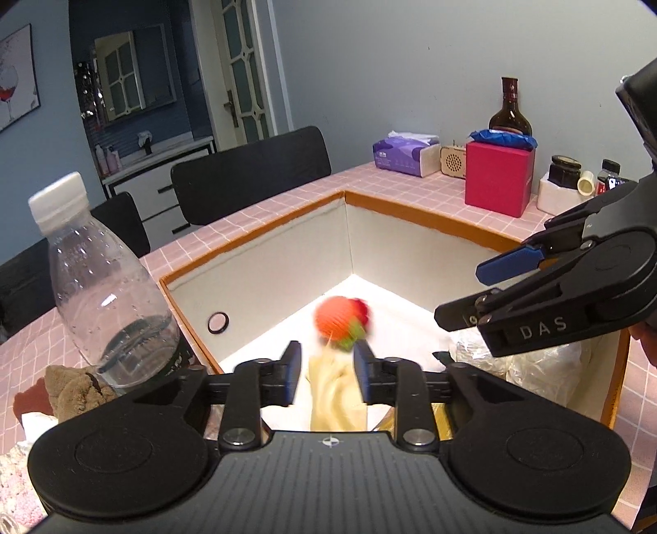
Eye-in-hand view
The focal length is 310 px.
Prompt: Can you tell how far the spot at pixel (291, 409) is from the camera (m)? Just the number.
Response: 0.236

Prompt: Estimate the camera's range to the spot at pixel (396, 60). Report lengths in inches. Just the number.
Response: 24.8

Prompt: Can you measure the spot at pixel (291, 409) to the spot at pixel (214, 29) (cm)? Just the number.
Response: 199.5

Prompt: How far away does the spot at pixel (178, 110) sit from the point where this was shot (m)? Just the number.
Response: 1.865

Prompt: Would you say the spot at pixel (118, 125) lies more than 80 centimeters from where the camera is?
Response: yes

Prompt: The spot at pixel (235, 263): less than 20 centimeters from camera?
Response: no

